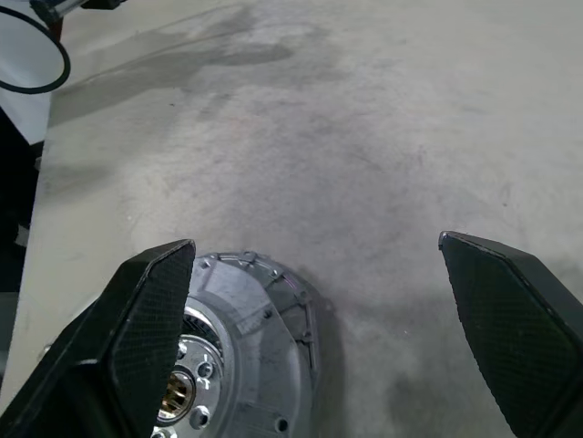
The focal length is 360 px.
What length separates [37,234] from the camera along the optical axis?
0.712 ft

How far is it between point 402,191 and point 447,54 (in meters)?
0.140

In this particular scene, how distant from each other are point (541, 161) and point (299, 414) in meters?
0.170

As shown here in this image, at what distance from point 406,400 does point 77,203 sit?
8.47 inches

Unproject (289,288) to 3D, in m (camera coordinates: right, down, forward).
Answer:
(0.002, 0.029, 0.148)

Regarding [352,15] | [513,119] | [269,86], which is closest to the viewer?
[513,119]

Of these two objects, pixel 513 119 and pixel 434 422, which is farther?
pixel 513 119

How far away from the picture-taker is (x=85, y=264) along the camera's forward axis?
19.6 centimetres

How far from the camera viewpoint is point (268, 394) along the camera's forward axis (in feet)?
0.370

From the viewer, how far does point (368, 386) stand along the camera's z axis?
13.2cm

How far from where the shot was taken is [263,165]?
0.217 meters

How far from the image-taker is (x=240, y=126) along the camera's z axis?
24.7cm

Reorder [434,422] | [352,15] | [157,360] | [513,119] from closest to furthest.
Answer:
[157,360]
[434,422]
[513,119]
[352,15]

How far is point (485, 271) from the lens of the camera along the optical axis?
8.0cm

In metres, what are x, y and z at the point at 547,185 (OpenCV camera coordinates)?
(0.126, -0.016, 0.171)

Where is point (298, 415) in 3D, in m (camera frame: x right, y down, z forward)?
(0.004, 0.060, 0.110)

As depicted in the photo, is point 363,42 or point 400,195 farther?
point 363,42

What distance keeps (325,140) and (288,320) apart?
12.2cm

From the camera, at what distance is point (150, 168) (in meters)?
0.236

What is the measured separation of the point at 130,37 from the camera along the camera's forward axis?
391mm

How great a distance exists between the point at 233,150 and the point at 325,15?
0.642 ft

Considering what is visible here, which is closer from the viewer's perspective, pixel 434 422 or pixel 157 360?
pixel 157 360

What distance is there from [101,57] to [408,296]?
1.261ft
